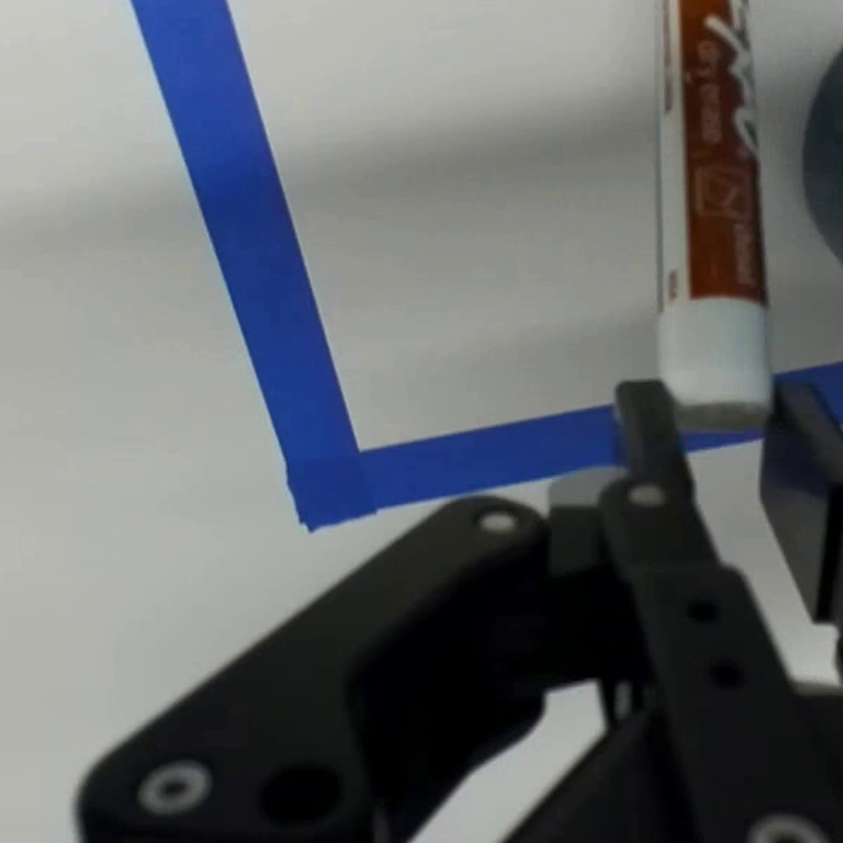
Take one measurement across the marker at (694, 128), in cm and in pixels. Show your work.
Actual size ≈ 1.7 cm
Edge pixels: (659, 129), (756, 128)
Size in the image = √((756 - 659)² + (129 - 128)²) = 97 px
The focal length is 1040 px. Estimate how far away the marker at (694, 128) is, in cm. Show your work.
Distance from the camera = focal length × actual size / size in the image = 1040 × 1.7 / 97 = 18.2 cm
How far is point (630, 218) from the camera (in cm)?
29.8
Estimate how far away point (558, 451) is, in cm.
33.5
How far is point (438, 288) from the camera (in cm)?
30.5
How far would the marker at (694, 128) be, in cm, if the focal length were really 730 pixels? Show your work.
Distance from the camera = focal length × actual size / size in the image = 730 × 1.7 / 97 = 12.8 cm
